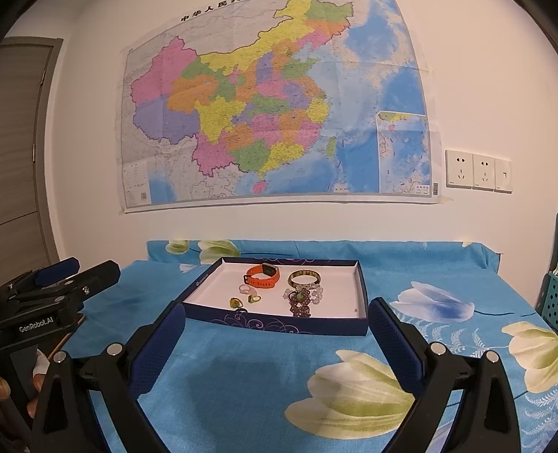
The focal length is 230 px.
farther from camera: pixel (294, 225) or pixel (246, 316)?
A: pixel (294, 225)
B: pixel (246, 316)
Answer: A: pixel (294, 225)
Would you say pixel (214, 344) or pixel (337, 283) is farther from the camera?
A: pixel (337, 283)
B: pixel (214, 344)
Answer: A: pixel (337, 283)
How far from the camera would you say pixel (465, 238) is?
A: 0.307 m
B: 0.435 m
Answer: B: 0.435 m
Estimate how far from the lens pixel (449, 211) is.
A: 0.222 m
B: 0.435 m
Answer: B: 0.435 m
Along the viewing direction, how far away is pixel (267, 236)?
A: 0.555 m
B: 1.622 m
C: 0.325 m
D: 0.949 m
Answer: A: 0.555 m
